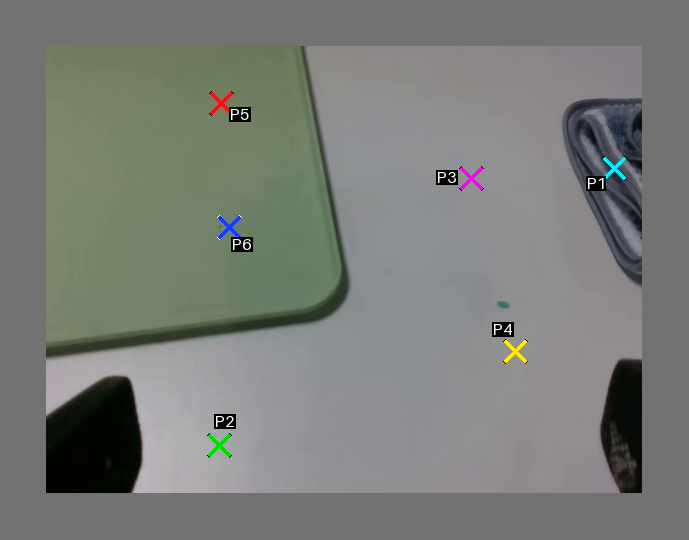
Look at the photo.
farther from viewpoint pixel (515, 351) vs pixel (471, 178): Pixel (471, 178)
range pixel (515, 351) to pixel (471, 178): 15.2 cm
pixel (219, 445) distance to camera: 34.5 cm
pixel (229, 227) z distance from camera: 42.6 cm
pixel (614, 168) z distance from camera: 42.1 cm
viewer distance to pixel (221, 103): 49.5 cm
